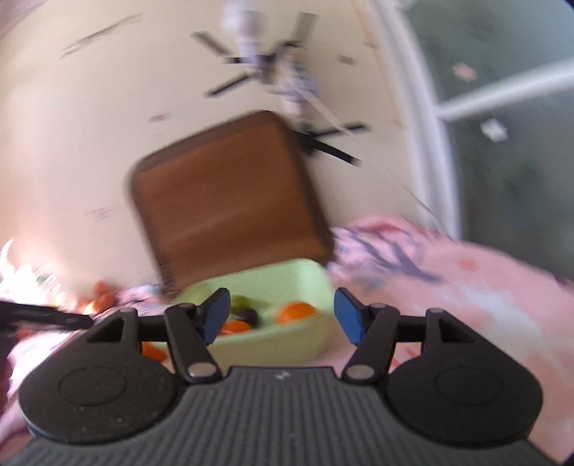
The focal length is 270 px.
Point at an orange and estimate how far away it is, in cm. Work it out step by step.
Pixel: (293, 311)
Edge pixels: (276, 316), (313, 306)
Span in the image = √((313 − 276)² + (316 − 306)²) = 38 px
Real span ≈ 3.7 cm
Distance from the camera = focal length × real span / span in the image = 270 × 3.7 / 38 = 26.3 cm
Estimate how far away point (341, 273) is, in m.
0.41
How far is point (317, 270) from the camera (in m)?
0.29
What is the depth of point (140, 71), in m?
0.48
